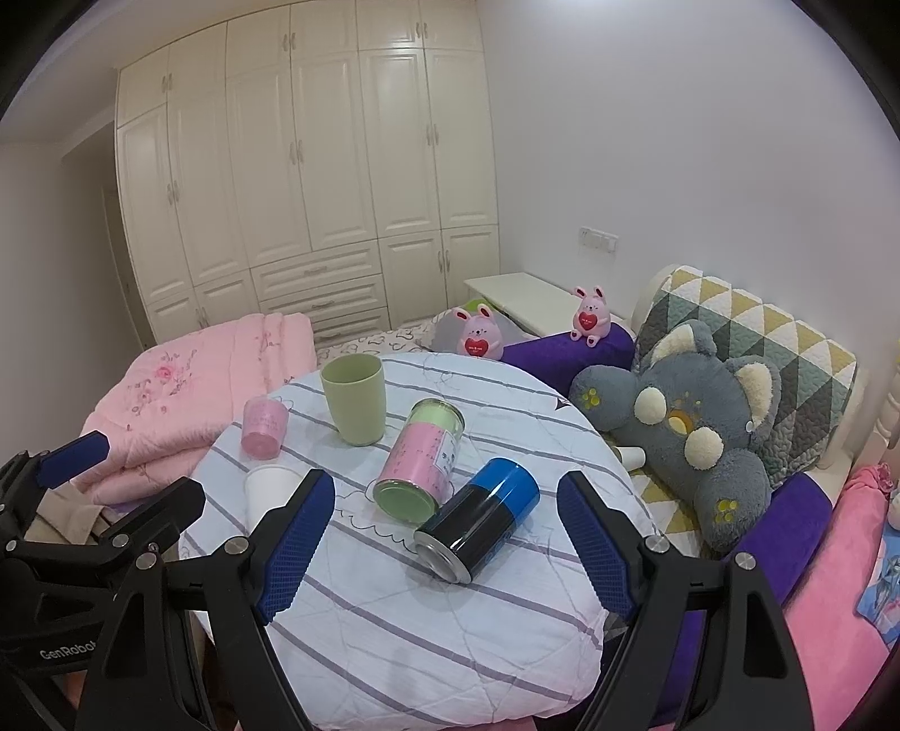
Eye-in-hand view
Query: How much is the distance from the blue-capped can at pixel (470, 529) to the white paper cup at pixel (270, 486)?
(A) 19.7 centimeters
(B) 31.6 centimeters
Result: (A) 19.7 centimeters
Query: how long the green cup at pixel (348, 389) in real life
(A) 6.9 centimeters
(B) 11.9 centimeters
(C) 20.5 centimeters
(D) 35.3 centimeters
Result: (B) 11.9 centimeters
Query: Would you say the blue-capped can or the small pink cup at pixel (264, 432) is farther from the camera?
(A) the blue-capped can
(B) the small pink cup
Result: (B) the small pink cup
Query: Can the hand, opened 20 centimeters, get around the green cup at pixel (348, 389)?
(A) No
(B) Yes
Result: (B) Yes
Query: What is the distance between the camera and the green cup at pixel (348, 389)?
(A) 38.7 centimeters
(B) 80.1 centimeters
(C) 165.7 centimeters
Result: (A) 38.7 centimeters
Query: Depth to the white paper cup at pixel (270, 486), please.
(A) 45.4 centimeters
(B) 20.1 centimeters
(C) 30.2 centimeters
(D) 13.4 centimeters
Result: (C) 30.2 centimeters
